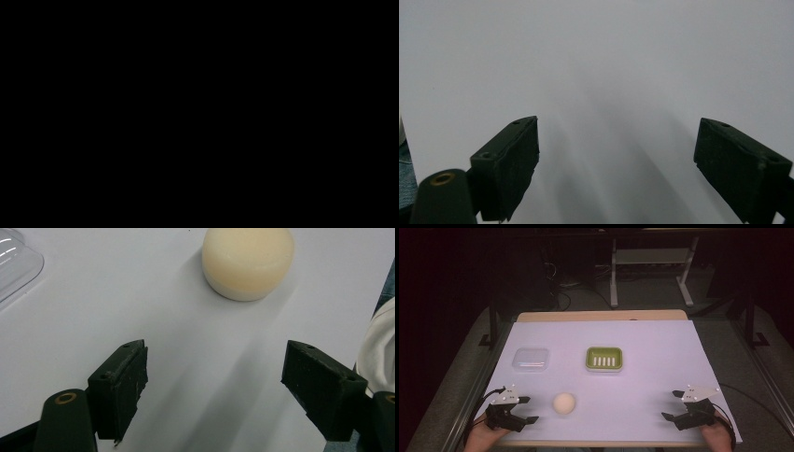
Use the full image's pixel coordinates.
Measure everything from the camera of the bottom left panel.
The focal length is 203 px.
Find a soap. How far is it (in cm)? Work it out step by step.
Position in the image: (248, 261)
Edges: (202, 264), (290, 264)
Apparent size = 290 - 202 = 88 px
Actual size ≈ 6.0 cm
Depth = focal length × actual size / apparent size = 203 × 6.0 / 88 = 13.8 cm
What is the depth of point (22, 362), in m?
0.139
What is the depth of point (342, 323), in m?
0.161
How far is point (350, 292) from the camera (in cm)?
17.4
